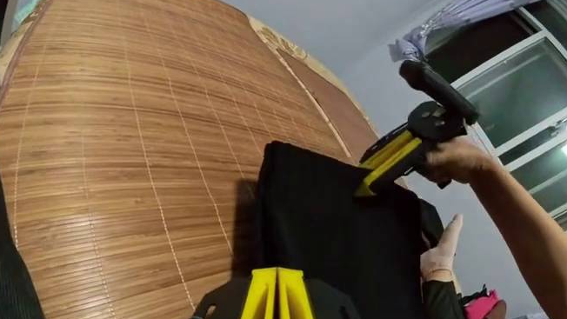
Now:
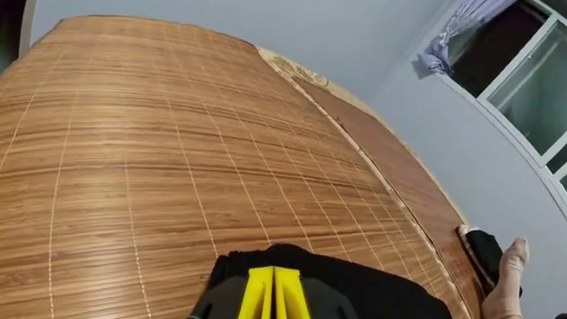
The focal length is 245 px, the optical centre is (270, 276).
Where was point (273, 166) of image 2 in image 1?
[269, 128]
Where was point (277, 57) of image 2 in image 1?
[265, 28]
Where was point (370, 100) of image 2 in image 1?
[342, 73]
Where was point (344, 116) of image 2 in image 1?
[318, 91]
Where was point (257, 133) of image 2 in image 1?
[257, 101]
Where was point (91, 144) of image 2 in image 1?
[150, 94]
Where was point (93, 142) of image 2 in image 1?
[151, 93]
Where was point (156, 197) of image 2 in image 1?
[204, 139]
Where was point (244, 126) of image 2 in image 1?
[248, 95]
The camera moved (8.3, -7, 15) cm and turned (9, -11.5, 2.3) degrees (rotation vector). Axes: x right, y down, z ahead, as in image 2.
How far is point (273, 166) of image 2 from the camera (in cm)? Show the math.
In image 1: (269, 128)
Lens distortion: too large to triangulate
Depth ≈ 37.1 cm
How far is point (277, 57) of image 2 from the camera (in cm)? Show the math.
In image 1: (265, 28)
Lens distortion: too large to triangulate
Depth ≈ 92.8 cm
